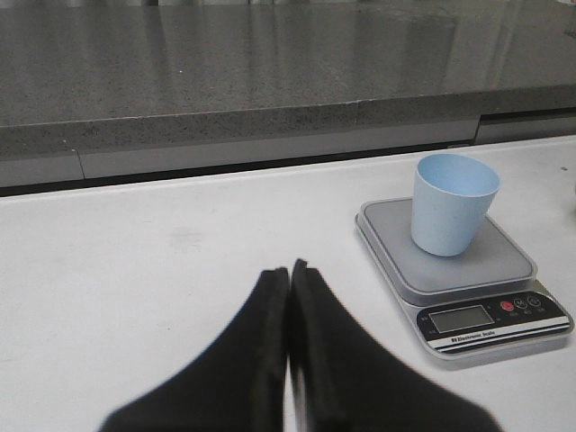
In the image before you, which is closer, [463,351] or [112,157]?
[463,351]

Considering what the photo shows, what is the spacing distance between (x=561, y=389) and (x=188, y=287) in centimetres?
34.3

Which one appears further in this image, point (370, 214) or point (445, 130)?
point (445, 130)

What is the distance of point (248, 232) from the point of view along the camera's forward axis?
20.59 inches

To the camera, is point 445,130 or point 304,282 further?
point 445,130

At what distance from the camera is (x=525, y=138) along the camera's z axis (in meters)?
0.744

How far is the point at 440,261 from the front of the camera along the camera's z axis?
0.438 metres

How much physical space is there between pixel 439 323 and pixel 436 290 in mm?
30

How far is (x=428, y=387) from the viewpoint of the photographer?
6.5 cm

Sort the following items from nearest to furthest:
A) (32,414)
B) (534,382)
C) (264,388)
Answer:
(264,388) → (32,414) → (534,382)

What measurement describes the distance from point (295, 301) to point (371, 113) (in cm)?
54.8

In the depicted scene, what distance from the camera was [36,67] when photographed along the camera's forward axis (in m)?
0.685

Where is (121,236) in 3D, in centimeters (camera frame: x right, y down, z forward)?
(-19.3, 4.6, 51.1)

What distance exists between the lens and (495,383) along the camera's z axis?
368 mm

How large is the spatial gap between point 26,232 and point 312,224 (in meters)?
0.332

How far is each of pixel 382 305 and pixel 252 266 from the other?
0.463ft

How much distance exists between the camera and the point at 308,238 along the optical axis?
20.29 inches

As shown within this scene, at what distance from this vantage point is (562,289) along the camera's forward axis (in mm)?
460

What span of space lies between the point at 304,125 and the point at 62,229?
329mm

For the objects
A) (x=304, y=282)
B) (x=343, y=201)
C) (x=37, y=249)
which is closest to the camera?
(x=304, y=282)

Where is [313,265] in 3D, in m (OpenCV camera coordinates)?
(0.027, 0.075, 0.481)

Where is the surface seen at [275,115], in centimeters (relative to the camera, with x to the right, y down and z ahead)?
(-1.7, -10.8, 59.1)

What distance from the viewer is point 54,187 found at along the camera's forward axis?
59.0 centimetres
